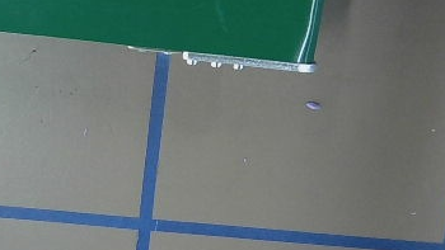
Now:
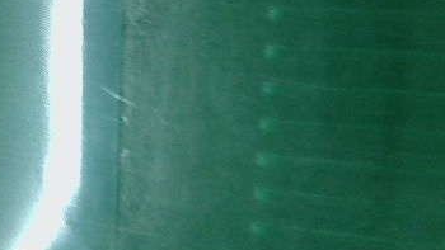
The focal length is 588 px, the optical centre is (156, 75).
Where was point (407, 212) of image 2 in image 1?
out of view
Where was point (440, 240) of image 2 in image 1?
out of view
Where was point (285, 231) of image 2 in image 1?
out of view
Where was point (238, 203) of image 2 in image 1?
out of view
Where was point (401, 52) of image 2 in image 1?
out of view
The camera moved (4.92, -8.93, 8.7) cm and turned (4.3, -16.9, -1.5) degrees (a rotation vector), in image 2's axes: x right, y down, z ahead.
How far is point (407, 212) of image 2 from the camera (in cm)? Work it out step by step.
Match in image 1: out of view, so can't triangulate
Estimated depth ≈ 22.6 cm
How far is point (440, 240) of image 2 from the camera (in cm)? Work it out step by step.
Match in image 1: out of view, so can't triangulate
Estimated depth ≈ 22.4 cm
